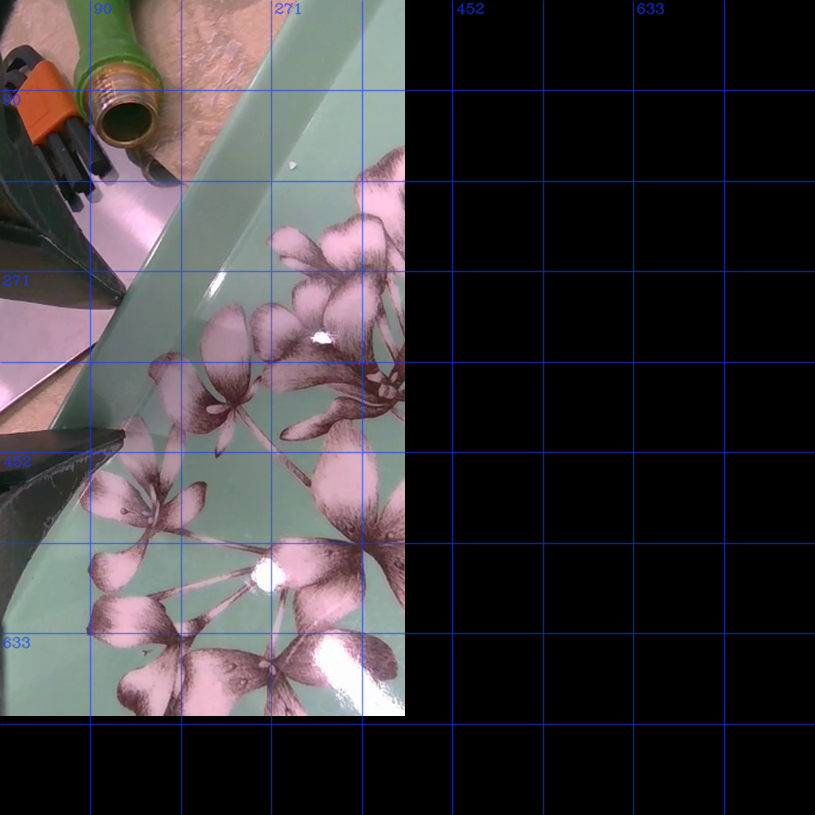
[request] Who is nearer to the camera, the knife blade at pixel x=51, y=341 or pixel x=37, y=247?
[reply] Pixel x=37, y=247
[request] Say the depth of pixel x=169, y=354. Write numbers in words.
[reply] Fifteen centimetres
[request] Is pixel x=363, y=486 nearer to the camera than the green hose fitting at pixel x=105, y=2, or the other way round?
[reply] Pixel x=363, y=486
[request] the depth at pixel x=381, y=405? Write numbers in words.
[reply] Twelve centimetres
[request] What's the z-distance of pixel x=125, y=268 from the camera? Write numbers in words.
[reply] Seventeen centimetres
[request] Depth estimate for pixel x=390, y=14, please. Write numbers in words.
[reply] Fourteen centimetres
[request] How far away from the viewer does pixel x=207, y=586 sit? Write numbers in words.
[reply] Thirteen centimetres
